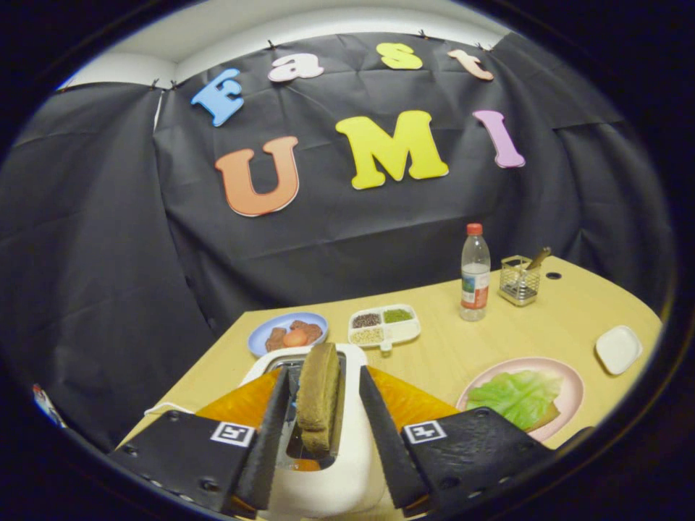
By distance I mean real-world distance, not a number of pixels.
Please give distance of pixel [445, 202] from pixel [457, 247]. 19.0 cm
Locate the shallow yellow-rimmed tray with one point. not found
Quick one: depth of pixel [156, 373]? 49.4 cm
